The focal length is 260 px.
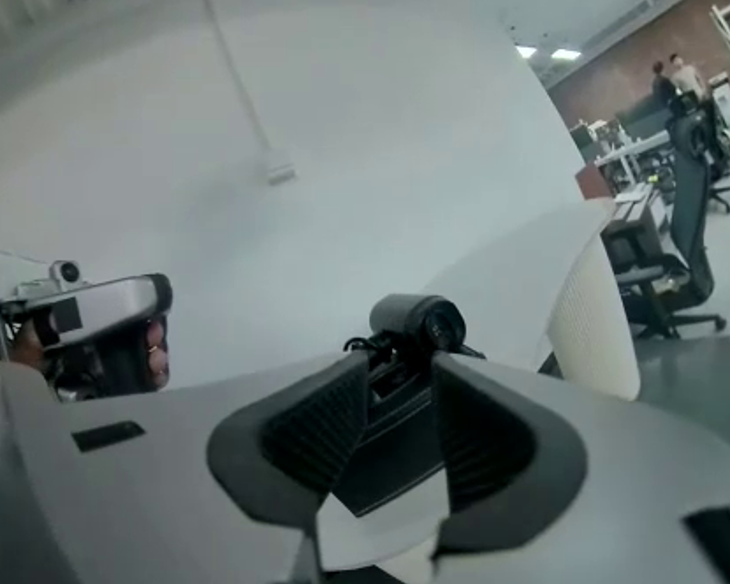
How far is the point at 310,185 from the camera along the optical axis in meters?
0.779

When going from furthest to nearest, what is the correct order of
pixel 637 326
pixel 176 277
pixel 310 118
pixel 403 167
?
pixel 637 326 > pixel 403 167 > pixel 310 118 > pixel 176 277

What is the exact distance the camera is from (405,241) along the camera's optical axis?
0.882 meters

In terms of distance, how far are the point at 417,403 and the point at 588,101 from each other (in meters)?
6.516

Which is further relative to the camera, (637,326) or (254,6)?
(637,326)

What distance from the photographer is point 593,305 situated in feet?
2.051

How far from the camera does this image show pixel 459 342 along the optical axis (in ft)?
0.887

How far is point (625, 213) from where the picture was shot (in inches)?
40.10

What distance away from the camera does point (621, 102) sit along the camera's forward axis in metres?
2.729

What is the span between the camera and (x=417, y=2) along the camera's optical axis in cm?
93.3

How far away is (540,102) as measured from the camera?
4.070 feet

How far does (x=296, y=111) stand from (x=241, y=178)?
305mm

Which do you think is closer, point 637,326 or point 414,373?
point 414,373

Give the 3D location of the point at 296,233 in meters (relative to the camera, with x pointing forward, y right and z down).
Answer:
(0.768, -0.206, -0.169)

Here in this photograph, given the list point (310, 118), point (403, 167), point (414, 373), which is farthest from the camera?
point (403, 167)

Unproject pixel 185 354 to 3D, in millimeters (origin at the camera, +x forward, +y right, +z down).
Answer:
(669, -478, 184)

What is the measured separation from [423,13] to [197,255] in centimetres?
165.9

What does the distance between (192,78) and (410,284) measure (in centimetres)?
103.4

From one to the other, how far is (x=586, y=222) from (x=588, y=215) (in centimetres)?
6.2

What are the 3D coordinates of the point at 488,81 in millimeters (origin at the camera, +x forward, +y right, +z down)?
(1069, 676, -1149)

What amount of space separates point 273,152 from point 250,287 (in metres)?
0.417

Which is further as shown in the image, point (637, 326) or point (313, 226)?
point (637, 326)

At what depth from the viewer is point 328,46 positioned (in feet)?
2.560
